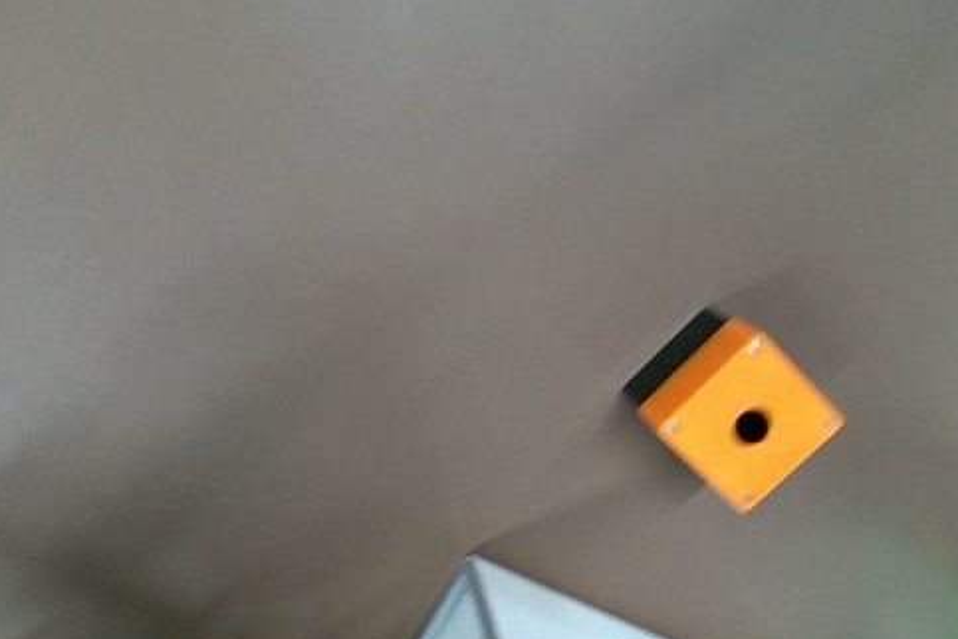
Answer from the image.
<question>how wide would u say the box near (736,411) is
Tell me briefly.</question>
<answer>Probably around 9.9 centimeters.</answer>
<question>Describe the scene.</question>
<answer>An orange and black box with a round dark hole in its face sits on a plain grey-brown surface. The corner of a pale, whitish object pokes in at the bottom edge. The picture is slightly blurry, with soft shadows across the surface.</answer>
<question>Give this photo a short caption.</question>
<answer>Small enclosure on a plain surface</answer>
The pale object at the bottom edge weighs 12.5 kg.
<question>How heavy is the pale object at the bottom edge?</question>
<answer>12.5 kg</answer>
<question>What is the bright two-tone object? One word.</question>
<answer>Box</answer>
